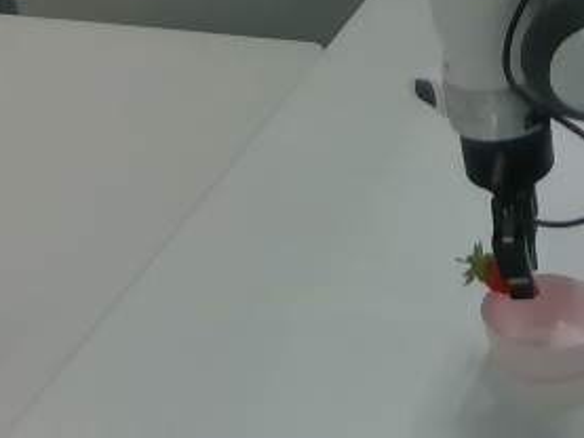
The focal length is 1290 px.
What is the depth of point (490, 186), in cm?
105.4
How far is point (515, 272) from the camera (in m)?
1.093
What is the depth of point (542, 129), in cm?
103.4
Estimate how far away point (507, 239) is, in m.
1.054
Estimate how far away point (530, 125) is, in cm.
100.9
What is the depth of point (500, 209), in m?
1.064
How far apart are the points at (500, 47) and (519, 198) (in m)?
0.144
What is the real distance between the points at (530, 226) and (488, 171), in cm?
7.3
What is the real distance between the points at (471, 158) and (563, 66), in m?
0.193
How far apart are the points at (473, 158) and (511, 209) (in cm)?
5.4
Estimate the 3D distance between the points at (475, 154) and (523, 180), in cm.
4.5
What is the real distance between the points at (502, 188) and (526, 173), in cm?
2.2
